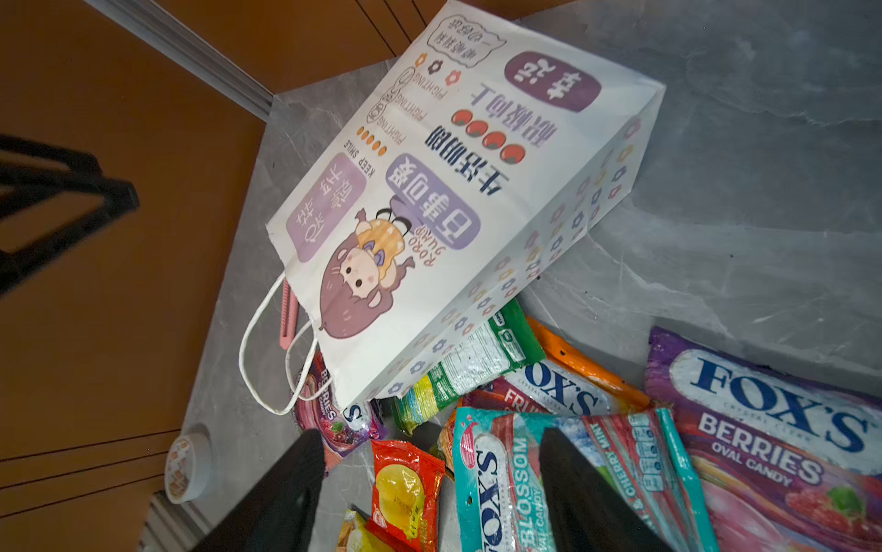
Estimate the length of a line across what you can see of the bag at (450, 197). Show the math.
Actual size ≈ 25.9 cm
Edges: (320, 349), (578, 50)
Apparent size = √((578 − 320)² + (349 − 50)²) = 395 px
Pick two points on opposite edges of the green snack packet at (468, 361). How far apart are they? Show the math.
Actual size ≈ 15.9 cm
Edges: (392, 405), (529, 327)
Apparent size = √((529 − 392)² + (405 − 327)²) = 158 px
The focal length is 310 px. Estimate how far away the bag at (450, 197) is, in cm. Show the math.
Distance from the camera = focal length × actual size ÷ apparent size = 310 × 25.9 ÷ 395 = 20.3 cm
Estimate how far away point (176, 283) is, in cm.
56.0
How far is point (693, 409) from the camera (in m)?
0.208
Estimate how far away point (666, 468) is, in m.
0.194
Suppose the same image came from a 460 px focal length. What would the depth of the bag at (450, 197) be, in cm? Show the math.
Distance from the camera = focal length × actual size ÷ apparent size = 460 × 25.9 ÷ 395 = 30.2 cm
